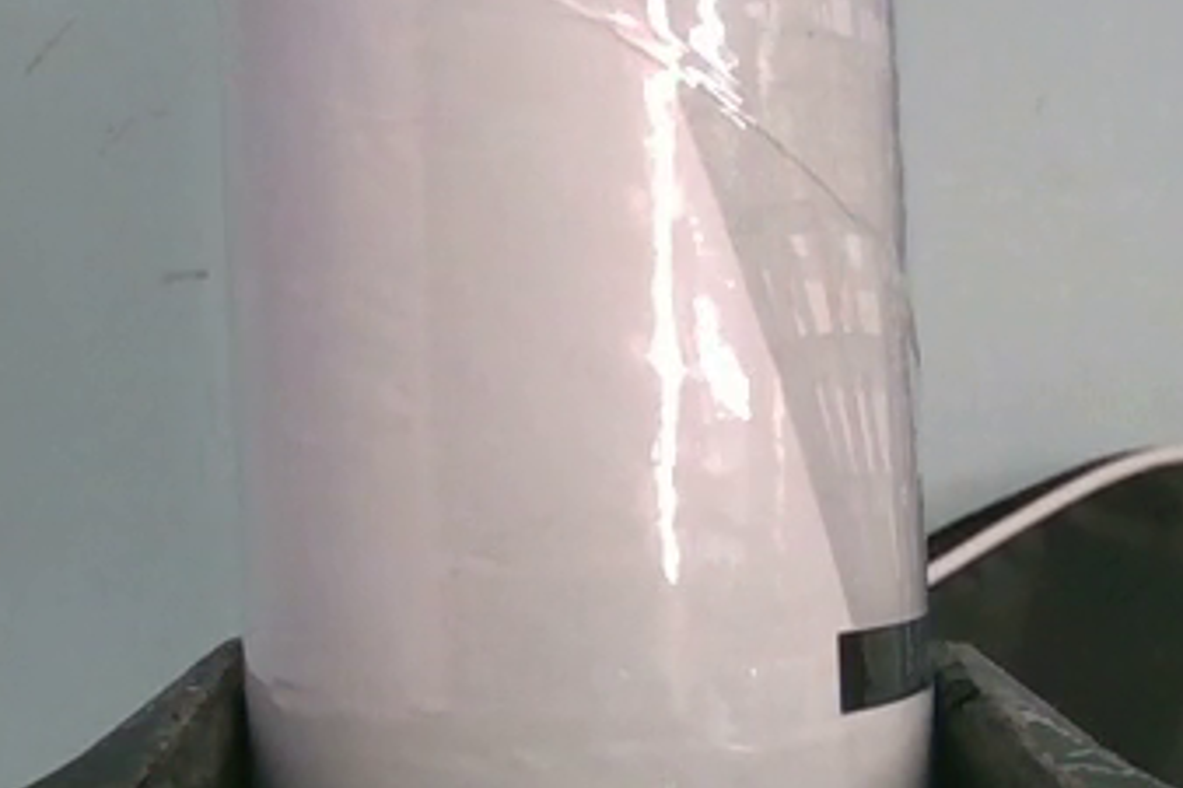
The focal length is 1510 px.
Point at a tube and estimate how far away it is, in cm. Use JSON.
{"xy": [589, 695], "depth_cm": 10.7}
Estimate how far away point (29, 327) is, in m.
0.333
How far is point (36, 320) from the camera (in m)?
0.334
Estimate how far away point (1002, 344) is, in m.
0.322
